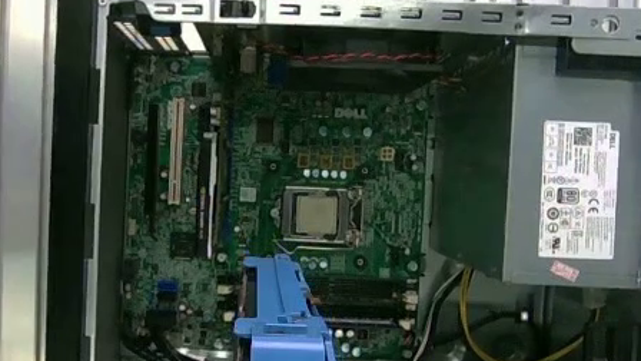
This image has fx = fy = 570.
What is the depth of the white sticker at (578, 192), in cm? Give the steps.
Actual span ~ 7.8 cm
Edges: (576, 259), (582, 123)
Span in pixels = sqrt((582 - 576)**2 + (259 - 123)**2) = 136 px
Depth = focal length * actual span / span in pixels = 570 * 7.8 / 136 = 32.7 cm
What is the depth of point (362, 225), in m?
0.467
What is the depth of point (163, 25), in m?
0.332
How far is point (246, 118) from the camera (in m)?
0.470
